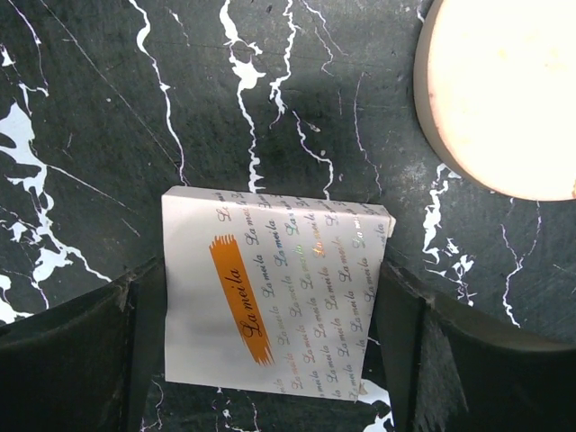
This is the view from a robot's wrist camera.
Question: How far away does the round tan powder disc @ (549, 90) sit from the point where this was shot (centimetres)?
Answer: It's 11.6 centimetres away.

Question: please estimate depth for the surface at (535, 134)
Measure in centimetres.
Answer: Close to 12.0 centimetres.

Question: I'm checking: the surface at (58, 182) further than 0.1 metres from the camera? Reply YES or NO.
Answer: YES.

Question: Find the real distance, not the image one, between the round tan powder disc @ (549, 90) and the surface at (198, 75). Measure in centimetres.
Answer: About 11.1 centimetres.

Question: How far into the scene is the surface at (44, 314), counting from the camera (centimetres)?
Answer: Looks like 8.9 centimetres.

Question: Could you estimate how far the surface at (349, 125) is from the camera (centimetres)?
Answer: That's 13.6 centimetres.

